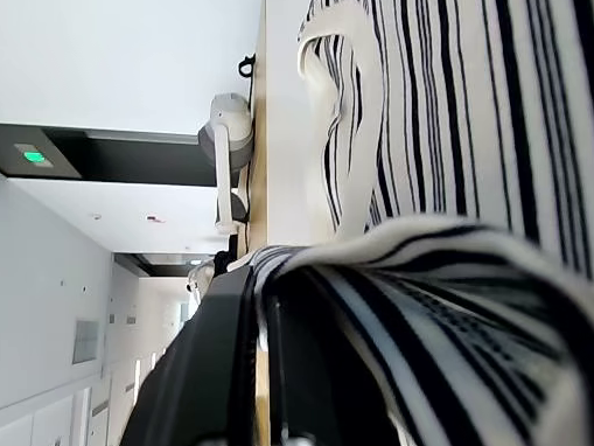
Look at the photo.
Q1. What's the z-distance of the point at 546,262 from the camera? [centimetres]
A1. Roughly 8.1 centimetres.

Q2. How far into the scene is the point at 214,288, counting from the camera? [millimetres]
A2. Roughly 78 millimetres from the viewpoint.

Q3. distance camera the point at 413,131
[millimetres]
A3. Approximately 134 millimetres.

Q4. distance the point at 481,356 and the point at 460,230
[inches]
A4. Roughly 1.2 inches in a straight line.

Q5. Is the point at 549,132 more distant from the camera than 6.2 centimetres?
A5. Yes.

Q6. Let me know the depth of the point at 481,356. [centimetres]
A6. It's roughly 8.2 centimetres from the lens.

